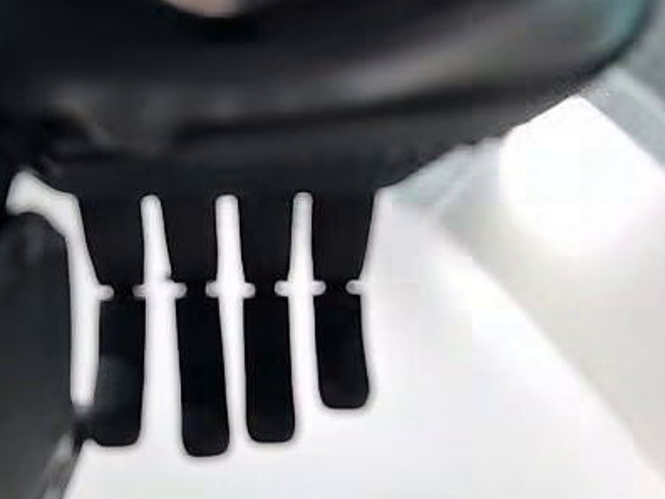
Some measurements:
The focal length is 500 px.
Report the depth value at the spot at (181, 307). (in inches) 4.8 in
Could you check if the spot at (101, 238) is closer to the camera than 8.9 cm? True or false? false
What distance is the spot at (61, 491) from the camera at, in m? 0.098 m
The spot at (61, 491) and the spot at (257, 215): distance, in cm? 7.2 cm
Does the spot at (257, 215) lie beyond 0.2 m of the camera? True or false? false
